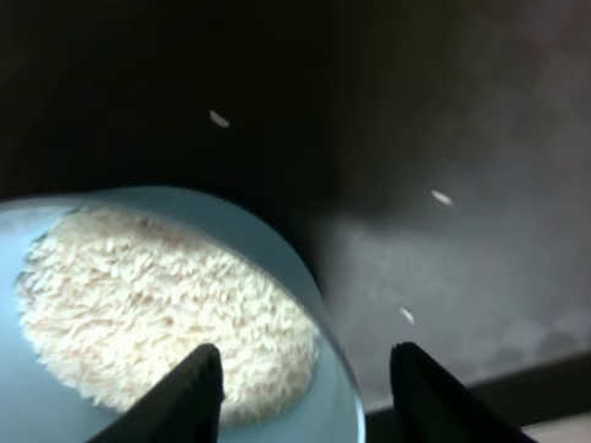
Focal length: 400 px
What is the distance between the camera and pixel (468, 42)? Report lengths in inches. About 4.0 in.
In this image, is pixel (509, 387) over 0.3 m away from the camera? No.
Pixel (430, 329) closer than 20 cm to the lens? Yes.
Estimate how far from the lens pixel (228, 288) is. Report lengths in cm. About 12.3 cm.
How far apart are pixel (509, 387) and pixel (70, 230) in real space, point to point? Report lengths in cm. About 15.5 cm.
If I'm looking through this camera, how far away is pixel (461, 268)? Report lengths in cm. About 12.4 cm.
